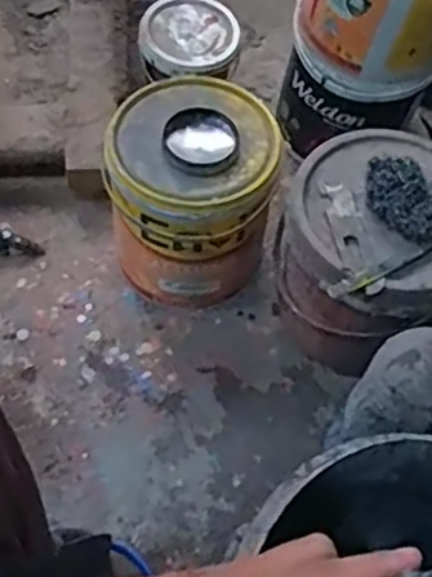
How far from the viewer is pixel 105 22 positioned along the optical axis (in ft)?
3.426

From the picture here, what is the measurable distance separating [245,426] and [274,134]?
12.29 inches

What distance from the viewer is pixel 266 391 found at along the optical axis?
2.808 ft

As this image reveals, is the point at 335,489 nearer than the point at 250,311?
Yes

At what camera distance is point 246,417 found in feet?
2.766

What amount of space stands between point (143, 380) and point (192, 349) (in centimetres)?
6.6

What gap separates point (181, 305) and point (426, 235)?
1.054ft

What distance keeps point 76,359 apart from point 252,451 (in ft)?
0.710

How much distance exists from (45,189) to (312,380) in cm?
41.8

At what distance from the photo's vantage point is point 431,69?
33.64 inches

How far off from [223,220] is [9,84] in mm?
497

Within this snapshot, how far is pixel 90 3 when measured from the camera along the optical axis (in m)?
1.063

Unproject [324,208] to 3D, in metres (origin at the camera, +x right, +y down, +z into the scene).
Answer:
(0.103, -0.077, 0.726)

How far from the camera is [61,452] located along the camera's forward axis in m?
0.814

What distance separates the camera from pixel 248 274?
3.027ft

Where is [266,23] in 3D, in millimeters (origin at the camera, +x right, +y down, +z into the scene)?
(80, -415, 1156)

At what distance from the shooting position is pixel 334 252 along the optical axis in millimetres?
703

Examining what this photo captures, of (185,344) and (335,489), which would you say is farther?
(185,344)

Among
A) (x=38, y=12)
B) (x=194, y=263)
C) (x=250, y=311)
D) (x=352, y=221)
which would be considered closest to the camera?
(x=352, y=221)

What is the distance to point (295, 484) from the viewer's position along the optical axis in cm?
55.3

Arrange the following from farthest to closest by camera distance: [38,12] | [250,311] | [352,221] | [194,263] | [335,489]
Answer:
[38,12], [250,311], [194,263], [352,221], [335,489]

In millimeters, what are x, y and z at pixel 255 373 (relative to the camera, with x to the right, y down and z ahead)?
(44, 91, 862)
